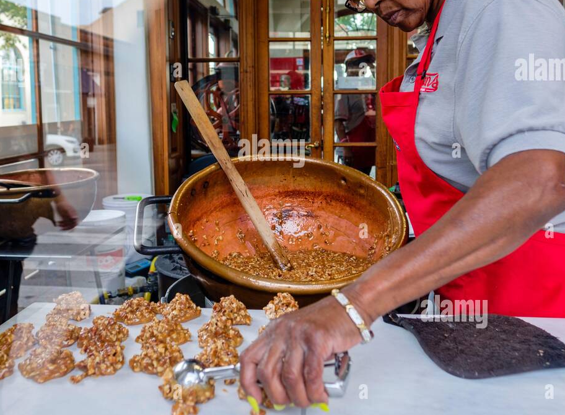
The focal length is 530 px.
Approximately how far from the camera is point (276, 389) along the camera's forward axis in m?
0.68

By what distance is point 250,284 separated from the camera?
1.05m

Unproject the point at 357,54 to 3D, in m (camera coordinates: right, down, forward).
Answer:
(0.57, -1.18, 4.05)

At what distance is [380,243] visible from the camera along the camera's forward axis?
4.55 feet

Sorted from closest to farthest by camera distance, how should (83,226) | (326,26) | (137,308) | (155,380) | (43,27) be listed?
(155,380)
(137,308)
(83,226)
(43,27)
(326,26)

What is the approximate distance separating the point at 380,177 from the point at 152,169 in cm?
175

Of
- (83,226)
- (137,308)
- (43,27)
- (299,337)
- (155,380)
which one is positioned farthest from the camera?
(43,27)

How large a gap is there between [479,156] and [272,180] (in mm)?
798

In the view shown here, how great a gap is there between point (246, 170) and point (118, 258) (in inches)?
46.7

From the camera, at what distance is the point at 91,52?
3791 mm

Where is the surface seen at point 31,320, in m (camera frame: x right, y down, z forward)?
(-0.51, 0.23, 1.08)

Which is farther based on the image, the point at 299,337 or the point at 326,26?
the point at 326,26

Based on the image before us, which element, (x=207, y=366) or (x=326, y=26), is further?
(x=326, y=26)

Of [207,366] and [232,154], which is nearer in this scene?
[207,366]

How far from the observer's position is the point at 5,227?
1.88 m

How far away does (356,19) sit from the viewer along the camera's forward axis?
3.99 meters

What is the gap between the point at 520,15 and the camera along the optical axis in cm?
82

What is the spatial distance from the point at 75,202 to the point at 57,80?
1.65 m

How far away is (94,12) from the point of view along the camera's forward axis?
3786 mm

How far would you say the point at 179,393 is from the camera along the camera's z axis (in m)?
0.75

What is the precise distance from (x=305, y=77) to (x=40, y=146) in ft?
6.50

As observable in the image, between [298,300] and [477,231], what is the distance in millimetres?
452

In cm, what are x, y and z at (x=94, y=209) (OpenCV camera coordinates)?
(-100, 1, 281)
